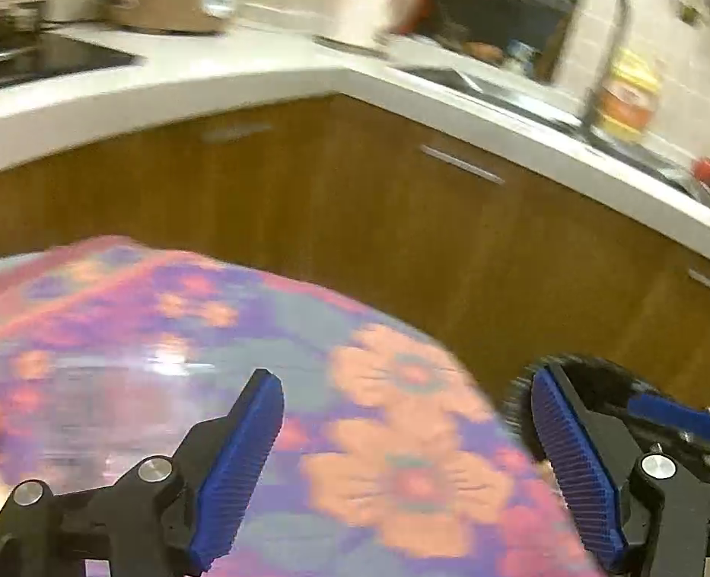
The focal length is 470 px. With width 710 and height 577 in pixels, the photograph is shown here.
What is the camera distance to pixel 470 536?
0.239m

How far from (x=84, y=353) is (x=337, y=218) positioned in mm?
683

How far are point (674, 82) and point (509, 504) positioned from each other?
119.7cm

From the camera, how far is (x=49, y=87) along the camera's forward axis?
37.3 centimetres

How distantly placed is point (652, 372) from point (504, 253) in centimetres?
37.3

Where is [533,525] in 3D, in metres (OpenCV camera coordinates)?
(0.106, 0.149, 0.248)

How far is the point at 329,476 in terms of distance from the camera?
259 millimetres

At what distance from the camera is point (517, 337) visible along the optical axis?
2.774 ft

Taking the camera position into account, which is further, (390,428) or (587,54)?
(587,54)

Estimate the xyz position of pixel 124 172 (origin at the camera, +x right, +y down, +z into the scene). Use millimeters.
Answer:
(-272, -129, 488)

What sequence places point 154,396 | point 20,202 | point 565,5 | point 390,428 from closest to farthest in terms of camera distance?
1. point 154,396
2. point 390,428
3. point 20,202
4. point 565,5

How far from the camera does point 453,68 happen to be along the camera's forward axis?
1135 mm

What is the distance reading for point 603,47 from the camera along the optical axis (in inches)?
38.59

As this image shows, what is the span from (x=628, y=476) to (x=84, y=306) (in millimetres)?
352

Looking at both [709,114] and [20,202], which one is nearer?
[20,202]

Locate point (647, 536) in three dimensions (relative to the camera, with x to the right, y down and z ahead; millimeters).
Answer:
(46, 42, 58)

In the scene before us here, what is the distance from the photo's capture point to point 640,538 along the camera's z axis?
0.058 m

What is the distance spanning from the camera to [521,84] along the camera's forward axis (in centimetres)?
113.1

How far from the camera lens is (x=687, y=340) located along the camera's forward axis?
26.82 inches

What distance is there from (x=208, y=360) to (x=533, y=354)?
701 millimetres

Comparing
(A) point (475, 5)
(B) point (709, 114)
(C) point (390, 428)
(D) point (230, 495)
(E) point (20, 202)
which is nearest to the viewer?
(D) point (230, 495)

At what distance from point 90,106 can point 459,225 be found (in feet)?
2.030
